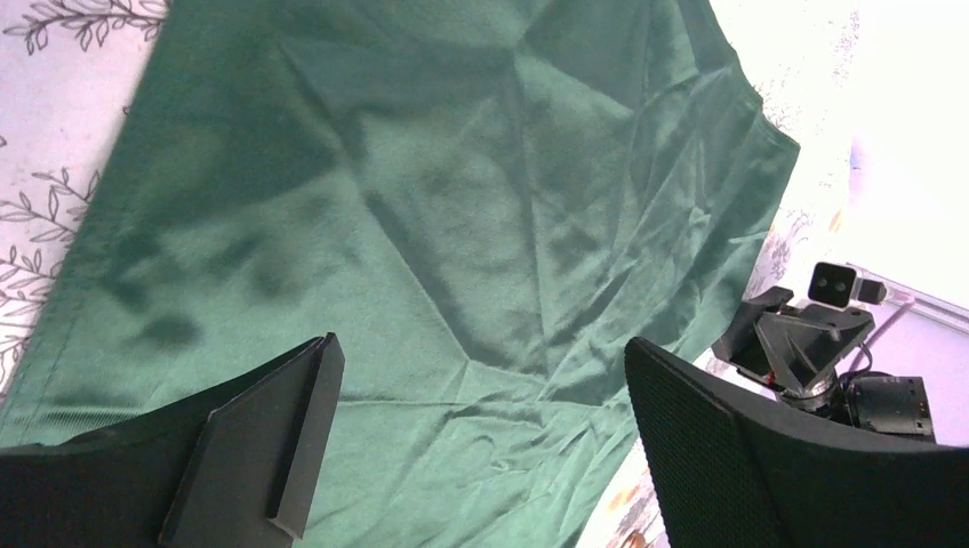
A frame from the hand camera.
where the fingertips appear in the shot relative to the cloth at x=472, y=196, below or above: Below.
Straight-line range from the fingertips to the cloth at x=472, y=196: 7 cm.
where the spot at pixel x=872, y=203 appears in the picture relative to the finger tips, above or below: Above.
